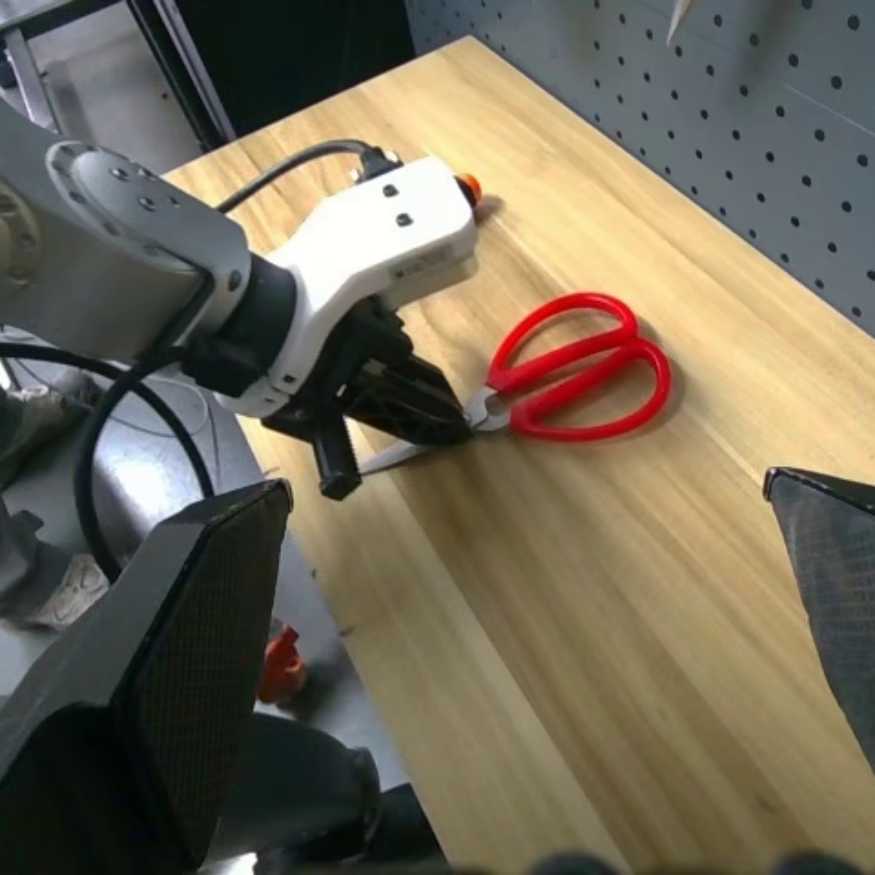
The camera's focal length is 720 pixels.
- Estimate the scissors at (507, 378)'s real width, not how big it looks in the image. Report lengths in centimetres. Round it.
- 9cm.
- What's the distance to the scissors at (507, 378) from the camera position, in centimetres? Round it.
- 36cm.
